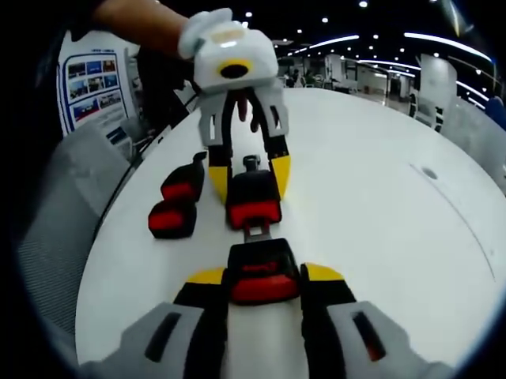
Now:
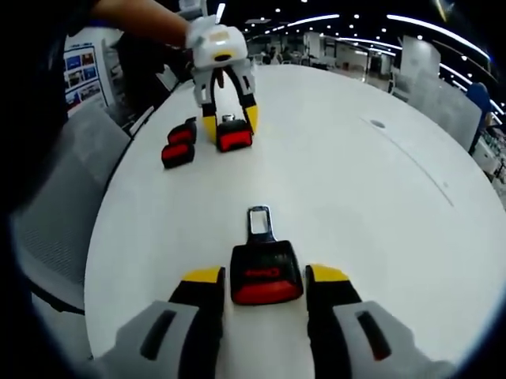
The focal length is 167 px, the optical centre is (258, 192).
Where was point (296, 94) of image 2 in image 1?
[332, 126]
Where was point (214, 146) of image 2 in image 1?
[224, 213]
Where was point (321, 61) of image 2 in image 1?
[343, 85]
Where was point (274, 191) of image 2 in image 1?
hidden
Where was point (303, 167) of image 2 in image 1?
[357, 270]
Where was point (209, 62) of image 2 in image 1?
[215, 80]
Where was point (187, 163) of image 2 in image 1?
[184, 238]
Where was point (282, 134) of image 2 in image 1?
[324, 199]
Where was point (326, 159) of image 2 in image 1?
[386, 249]
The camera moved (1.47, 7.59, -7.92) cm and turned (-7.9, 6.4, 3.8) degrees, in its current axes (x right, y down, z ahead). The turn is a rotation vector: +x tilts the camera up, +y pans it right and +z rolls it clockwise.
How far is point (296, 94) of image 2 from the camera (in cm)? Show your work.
Same point in image 1: (332, 126)
Lens distortion: too large to triangulate
Estimated depth ~ 44.7 cm
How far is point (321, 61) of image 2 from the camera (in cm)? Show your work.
Same point in image 1: (343, 85)
Lens distortion: too large to triangulate
Estimated depth ~ 376.4 cm
